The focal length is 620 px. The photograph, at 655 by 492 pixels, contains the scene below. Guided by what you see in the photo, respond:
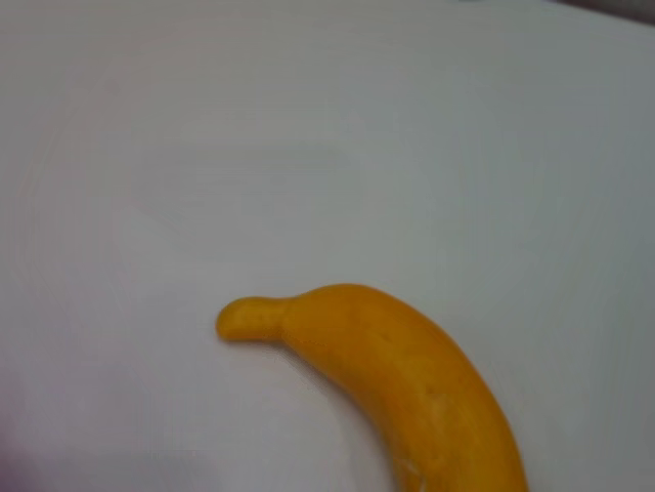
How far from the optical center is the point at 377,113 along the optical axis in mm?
329

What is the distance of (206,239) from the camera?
27.3 centimetres

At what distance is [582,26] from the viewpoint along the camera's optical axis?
15.01 inches

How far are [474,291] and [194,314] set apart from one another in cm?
11.6

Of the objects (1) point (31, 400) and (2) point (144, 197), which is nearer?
(1) point (31, 400)

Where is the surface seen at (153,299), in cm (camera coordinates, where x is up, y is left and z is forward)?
(-2.1, 7.4, 25.3)

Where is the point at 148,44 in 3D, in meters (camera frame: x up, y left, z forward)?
(0.114, 0.104, 0.350)

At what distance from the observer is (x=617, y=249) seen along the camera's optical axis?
281 mm

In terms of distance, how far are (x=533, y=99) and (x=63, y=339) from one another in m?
0.26

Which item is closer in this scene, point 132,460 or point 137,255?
point 132,460

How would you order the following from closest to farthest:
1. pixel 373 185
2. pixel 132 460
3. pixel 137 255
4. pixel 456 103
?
pixel 132 460 < pixel 137 255 < pixel 373 185 < pixel 456 103

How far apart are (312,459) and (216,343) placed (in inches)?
2.32

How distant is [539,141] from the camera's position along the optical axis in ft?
1.06

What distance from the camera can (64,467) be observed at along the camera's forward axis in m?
0.21

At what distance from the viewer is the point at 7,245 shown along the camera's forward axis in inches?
10.40

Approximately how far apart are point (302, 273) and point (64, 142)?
137 millimetres

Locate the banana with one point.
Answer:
(389, 370)

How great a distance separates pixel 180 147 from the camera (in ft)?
1.00
